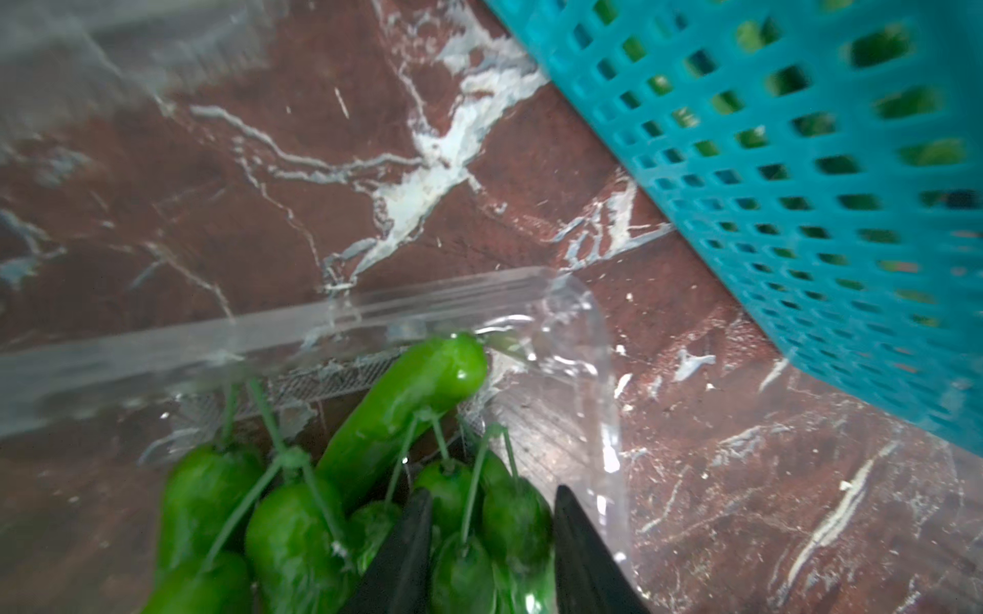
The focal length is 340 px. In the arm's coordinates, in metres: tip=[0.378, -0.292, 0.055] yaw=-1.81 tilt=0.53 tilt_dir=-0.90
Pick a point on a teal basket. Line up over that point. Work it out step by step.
Teal basket: at (790, 120)
Going straight down, the gripper lands at: (490, 500)
Gap right in the image ≈ 0.059 m
Gap up in the image ≈ 0.090 m
Image right, in the arm's axes = (cos(yaw), sin(yaw)) = (cos(-1.81), sin(-1.81)) = (-0.237, -0.972)
Image up, in the arm's axes = (-sin(yaw), cos(yaw)) = (0.972, -0.237)
Move = gap right × image right + gap up × image up = 0.059 × (-0.237, -0.972) + 0.090 × (0.972, -0.237) = (0.073, -0.079) m
Target = tip + move = (0.378, -0.292) + (0.073, -0.079) = (0.451, -0.371) m
Distance to move = √(0.073² + (-0.079)²) = 0.108 m
Lined up already (within 0.02 m)? 0.108 ≥ 0.02, so no
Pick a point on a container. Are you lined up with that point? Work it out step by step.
Container: at (110, 406)
Going straight down, the gripper lands at: (490, 500)
Gap right in the image ≈ -0.099 m
Gap up in the image ≈ 0.024 m
Image right, in the arm's axes = (cos(yaw), sin(yaw)) = (cos(-1.81), sin(-1.81)) = (-0.237, -0.972)
Image up, in the arm's axes = (-sin(yaw), cos(yaw)) = (0.972, -0.237)
Move = gap right × image right + gap up × image up = -0.099 × (-0.237, -0.972) + 0.024 × (0.972, -0.237) = (0.047, 0.091) m
Target = tip + move = (0.378, -0.292) + (0.047, 0.091) = (0.425, -0.201) m
Distance to move = √(0.047² + 0.091²) = 0.102 m
Lined up (within 0.02 m)? 0.102 ≥ 0.02, so no
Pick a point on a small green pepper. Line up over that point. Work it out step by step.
Small green pepper: at (192, 589)
Going straight down, the gripper lands at: (490, 500)
Gap right in the image ≈ -0.065 m
Gap up in the image ≈ -0.003 m
Image right, in the arm's axes = (cos(yaw), sin(yaw)) = (cos(-1.81), sin(-1.81)) = (-0.237, -0.972)
Image up, in the arm's axes = (-sin(yaw), cos(yaw)) = (0.972, -0.237)
Move = gap right × image right + gap up × image up = -0.065 × (-0.237, -0.972) + (-0.003) × (0.972, -0.237) = (0.012, 0.064) m
Target = tip + move = (0.378, -0.292) + (0.012, 0.064) = (0.390, -0.228) m
Distance to move = √(0.012² + 0.064²) = 0.065 m
Lined up already (within 0.02 m)? 0.065 ≥ 0.02, so no
